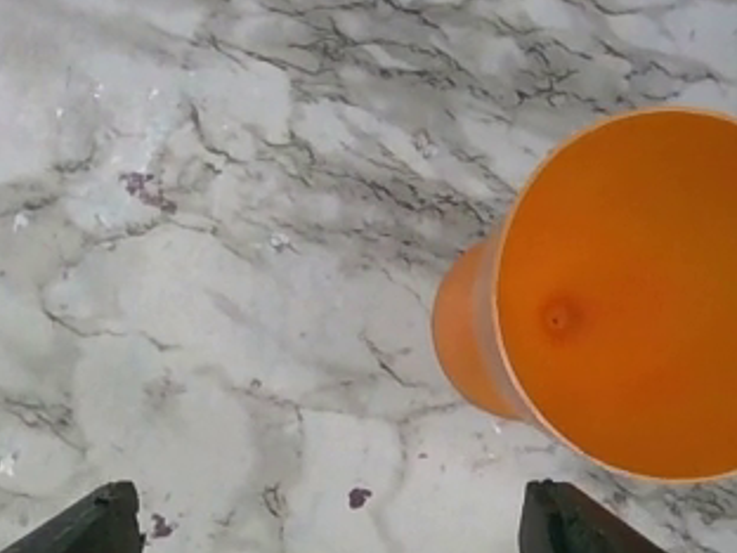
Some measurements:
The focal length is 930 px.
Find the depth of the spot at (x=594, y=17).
380 millimetres.
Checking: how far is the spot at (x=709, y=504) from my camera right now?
365 millimetres.
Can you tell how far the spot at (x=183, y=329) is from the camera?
365 millimetres.
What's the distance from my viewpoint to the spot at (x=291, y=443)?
363 millimetres.
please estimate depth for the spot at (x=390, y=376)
366 millimetres.
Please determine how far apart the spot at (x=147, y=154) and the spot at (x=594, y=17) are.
185 millimetres.
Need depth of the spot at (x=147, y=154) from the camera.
370 millimetres.
